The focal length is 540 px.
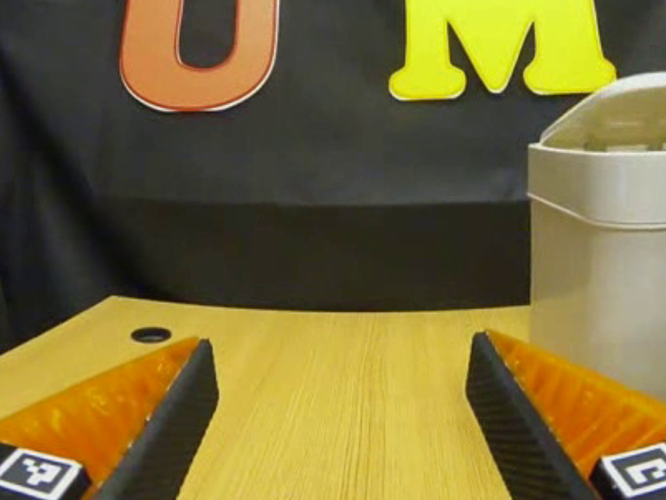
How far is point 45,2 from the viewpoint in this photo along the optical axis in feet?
2.256

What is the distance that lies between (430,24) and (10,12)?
2.275 ft

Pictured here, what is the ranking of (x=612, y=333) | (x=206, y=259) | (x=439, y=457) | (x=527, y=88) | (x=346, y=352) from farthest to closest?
(x=206, y=259)
(x=527, y=88)
(x=346, y=352)
(x=439, y=457)
(x=612, y=333)

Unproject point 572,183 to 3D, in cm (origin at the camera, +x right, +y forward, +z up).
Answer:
(14.0, 28.8, 3.9)

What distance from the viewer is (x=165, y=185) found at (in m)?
0.751

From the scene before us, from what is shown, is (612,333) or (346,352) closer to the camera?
(612,333)

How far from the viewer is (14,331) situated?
2.635 ft

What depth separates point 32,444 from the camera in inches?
3.66

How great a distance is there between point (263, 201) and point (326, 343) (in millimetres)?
254

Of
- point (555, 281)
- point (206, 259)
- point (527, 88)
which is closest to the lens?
point (555, 281)

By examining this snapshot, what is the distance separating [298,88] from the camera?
708mm

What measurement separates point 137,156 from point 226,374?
41.4 centimetres

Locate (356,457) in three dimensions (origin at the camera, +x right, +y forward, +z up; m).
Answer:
(0.016, 0.394, -0.190)

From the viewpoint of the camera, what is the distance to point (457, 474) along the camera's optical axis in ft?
1.194

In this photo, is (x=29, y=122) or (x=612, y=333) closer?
(x=612, y=333)

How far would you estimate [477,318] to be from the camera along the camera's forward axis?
0.662 meters

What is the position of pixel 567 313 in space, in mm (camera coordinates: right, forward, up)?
(146, 316, -52)

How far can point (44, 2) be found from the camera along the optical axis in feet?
2.255

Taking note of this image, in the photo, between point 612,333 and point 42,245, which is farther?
point 42,245

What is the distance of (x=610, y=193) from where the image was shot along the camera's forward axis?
24.8 centimetres

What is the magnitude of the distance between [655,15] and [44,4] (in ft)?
3.173

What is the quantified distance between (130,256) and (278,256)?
0.240 metres

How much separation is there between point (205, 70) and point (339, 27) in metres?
0.211
